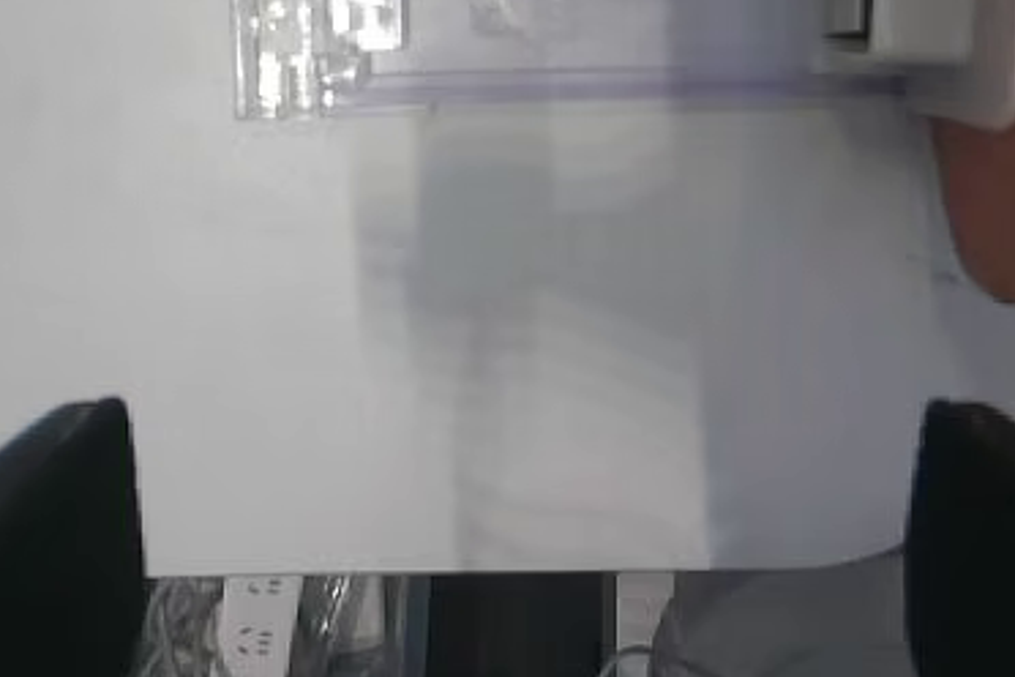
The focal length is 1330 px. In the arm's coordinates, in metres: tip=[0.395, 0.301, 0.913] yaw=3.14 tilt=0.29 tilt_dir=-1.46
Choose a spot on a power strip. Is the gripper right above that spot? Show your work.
Power strip: at (271, 642)
Going straight down, the gripper lands at: (538, 225)
Offset right in the picture ≈ -0.056 m
Offset up in the picture ≈ -0.086 m
Picture right, in the arm's axes = (cos(yaw), sin(yaw)) = (cos(3.14), sin(3.14)) = (-1.000, 0.002)
Picture up, in the arm's axes = (-sin(yaw), cos(yaw)) = (-0.002, -1.000)
Move = offset right × picture right + offset up × picture up = -0.056 × (-1.000, 0.002) + (-0.086) × (-0.002, -1.000) = (0.056, 0.086) m
Goal = tip + move = (0.395, 0.301) + (0.056, 0.086) = (0.451, 0.387) m
Distance to move = √(0.056² + 0.086²) = 0.103 m
Lined up (within 0.02 m)? 0.103 ≥ 0.02, so no
